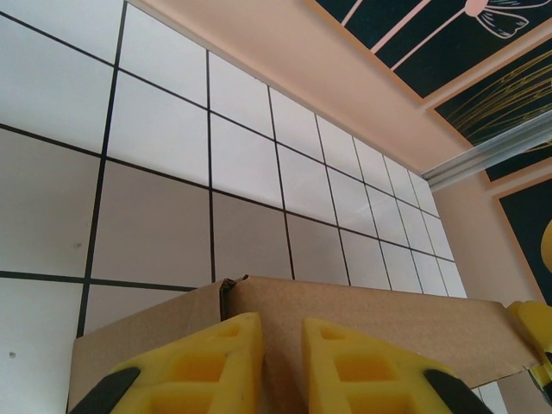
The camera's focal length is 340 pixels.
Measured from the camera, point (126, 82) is 31.5 centimetres away.
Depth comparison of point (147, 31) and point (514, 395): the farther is point (514, 395).
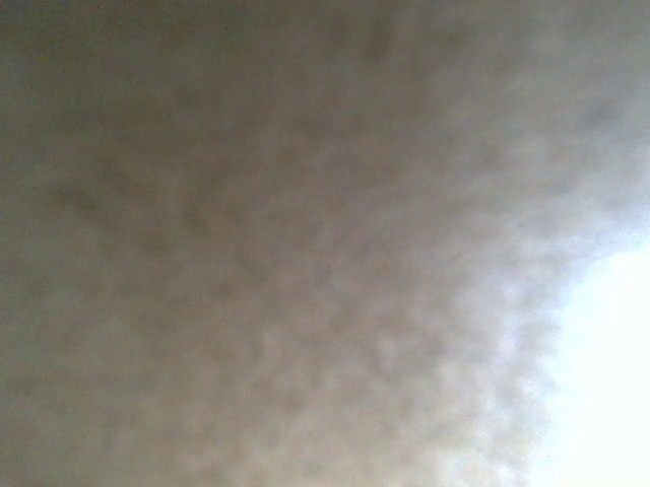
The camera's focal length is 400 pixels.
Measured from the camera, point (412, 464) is 3.2 centimetres away.
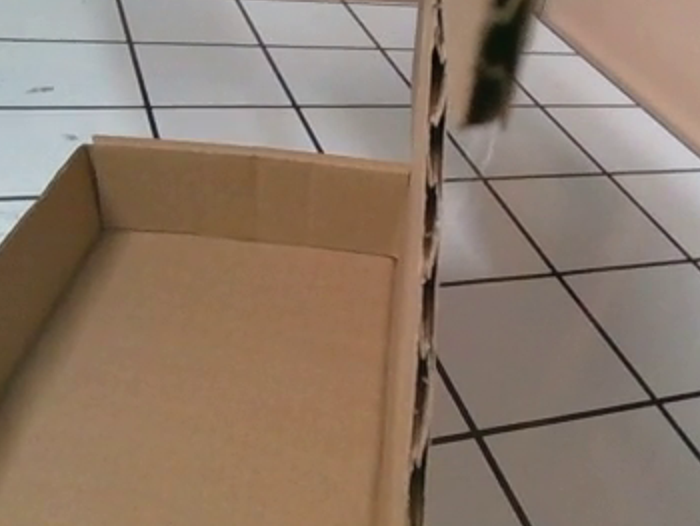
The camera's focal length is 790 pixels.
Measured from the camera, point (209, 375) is 32.5 centimetres away.
